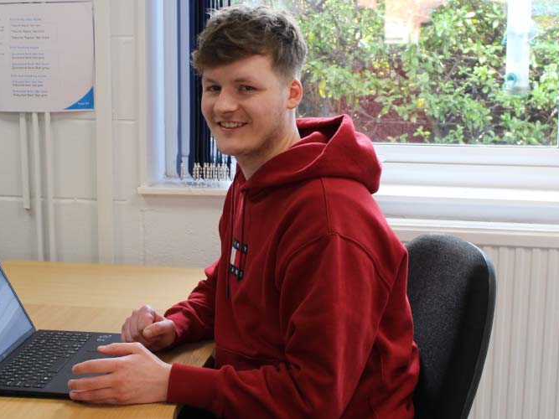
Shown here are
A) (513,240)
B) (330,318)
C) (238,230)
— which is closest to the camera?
(330,318)

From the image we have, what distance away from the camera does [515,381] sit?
6.61ft

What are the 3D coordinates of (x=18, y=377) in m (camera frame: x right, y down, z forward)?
(-0.45, 0.29, 1.22)

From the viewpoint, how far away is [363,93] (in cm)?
230

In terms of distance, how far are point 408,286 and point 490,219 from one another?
76 centimetres

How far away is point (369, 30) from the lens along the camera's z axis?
2.26 m

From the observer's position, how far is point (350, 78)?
2285mm

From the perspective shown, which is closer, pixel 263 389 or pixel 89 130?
pixel 263 389

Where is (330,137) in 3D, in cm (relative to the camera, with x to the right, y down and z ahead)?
(10, -14, 135)

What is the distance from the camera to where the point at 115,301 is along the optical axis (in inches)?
67.4

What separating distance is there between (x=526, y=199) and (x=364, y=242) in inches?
42.9

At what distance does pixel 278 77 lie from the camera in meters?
1.28

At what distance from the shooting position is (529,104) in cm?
224

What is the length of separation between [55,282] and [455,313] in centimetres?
110

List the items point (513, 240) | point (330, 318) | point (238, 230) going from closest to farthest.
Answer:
point (330, 318), point (238, 230), point (513, 240)

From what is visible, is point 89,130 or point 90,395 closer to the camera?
point 90,395

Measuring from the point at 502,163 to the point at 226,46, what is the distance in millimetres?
1278

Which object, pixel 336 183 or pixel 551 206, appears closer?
pixel 336 183

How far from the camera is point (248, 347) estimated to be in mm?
1280

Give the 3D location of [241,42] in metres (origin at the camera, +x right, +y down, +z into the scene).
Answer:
(-0.07, -0.29, 1.24)

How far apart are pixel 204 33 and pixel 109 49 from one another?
89cm

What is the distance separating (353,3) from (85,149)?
3.09ft

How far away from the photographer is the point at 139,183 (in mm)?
2133
